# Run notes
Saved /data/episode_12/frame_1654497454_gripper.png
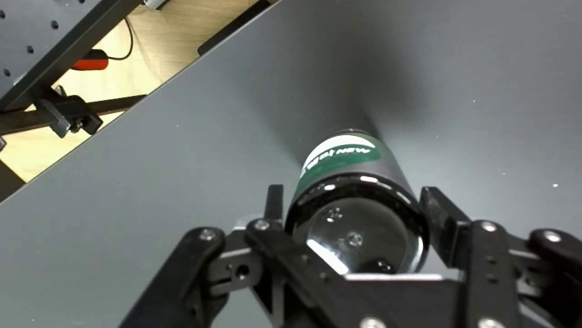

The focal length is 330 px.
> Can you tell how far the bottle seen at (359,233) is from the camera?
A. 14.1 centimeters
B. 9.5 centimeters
A
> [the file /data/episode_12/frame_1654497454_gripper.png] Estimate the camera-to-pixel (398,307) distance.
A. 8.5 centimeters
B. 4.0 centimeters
A
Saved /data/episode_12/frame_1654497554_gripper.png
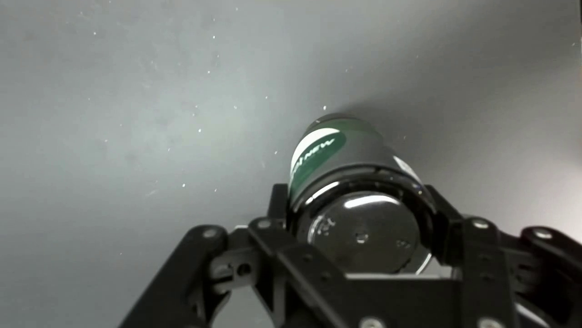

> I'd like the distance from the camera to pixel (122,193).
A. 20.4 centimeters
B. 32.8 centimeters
B
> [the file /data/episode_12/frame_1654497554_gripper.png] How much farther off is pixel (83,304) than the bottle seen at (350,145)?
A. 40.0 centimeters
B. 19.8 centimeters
B
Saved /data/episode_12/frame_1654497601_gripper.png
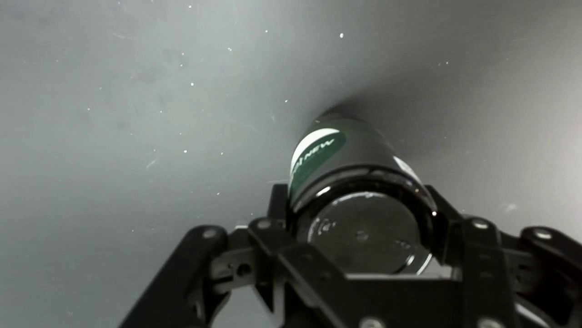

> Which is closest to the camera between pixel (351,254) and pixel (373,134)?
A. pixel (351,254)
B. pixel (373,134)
A
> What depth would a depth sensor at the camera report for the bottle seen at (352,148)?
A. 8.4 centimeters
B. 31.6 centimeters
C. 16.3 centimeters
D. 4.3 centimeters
C
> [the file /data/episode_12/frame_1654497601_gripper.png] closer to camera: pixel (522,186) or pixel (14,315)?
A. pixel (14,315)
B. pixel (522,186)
B
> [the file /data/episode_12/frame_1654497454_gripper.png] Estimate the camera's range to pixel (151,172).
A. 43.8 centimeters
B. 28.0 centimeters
B
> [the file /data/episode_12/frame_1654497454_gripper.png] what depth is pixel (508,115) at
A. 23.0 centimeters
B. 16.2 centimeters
A
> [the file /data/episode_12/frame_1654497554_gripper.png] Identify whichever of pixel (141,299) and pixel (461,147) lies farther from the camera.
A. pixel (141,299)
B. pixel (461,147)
B
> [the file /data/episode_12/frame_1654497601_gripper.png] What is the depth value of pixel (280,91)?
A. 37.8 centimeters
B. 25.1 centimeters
B
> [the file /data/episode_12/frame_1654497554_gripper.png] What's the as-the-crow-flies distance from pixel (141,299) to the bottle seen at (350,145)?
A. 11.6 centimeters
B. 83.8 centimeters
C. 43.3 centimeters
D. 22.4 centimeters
A
